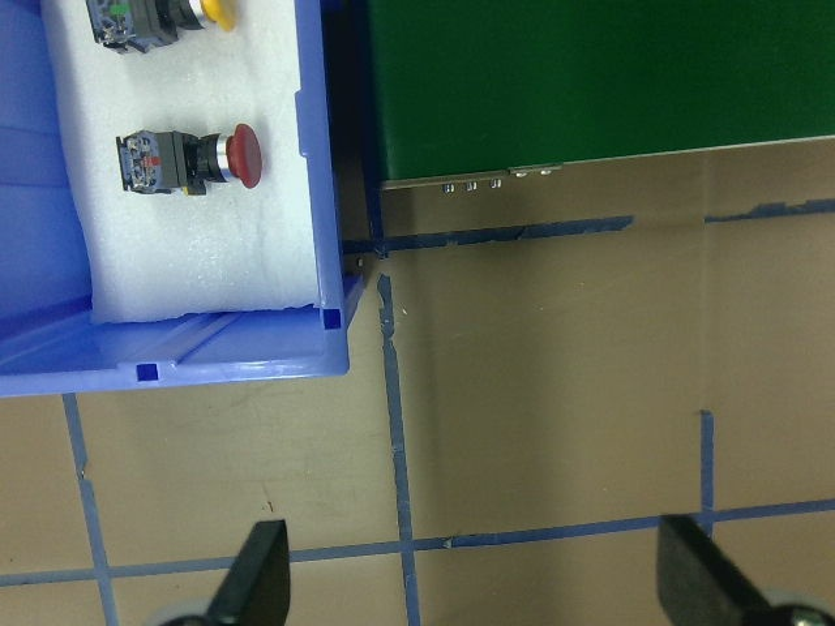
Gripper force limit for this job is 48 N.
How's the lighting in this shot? A bit dim, but usable
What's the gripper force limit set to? The gripper force limit is 48 N.
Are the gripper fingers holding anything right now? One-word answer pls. No
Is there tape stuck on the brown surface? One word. Yes
How far must you still advance to be level with the red button at pixel x=242, y=154? approx. 21.7 cm
